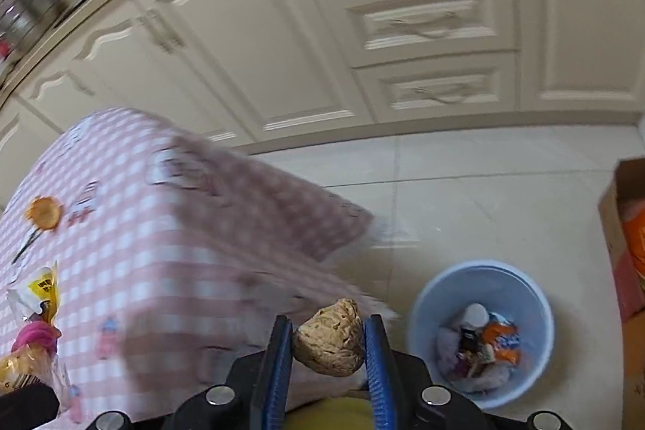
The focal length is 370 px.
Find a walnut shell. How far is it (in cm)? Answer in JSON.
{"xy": [327, 341], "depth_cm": 11.7}
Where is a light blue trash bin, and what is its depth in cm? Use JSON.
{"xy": [497, 285], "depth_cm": 62.6}
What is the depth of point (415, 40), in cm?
72.3
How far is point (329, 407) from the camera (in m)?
0.403
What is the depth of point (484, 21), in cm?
63.1
